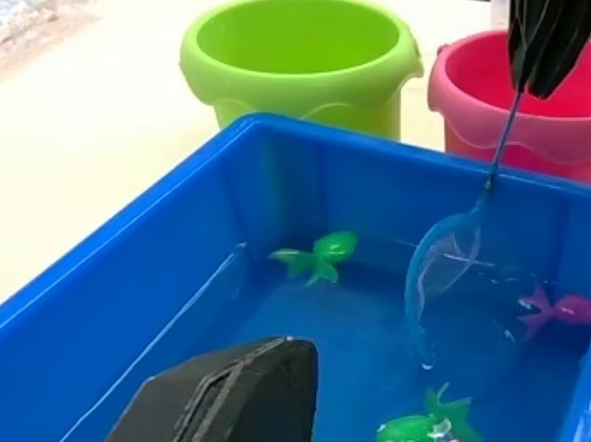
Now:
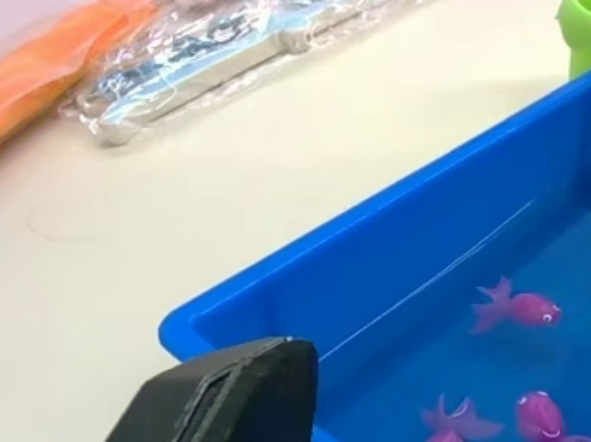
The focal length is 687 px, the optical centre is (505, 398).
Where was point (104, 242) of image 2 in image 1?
out of view
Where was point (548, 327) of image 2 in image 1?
out of view
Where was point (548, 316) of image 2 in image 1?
hidden
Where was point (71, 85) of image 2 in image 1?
out of view
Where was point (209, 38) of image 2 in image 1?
out of view
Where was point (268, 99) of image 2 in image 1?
out of view
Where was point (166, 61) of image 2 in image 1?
out of view
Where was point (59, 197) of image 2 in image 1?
out of view
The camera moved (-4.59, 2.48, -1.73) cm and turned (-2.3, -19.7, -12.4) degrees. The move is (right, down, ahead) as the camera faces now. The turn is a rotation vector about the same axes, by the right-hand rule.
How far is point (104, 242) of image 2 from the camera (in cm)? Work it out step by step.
In image 1: out of view, so can't triangulate
Depth ≈ 35.7 cm
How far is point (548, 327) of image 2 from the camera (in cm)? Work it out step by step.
In image 1: out of view, so can't triangulate
Depth ≈ 29.9 cm
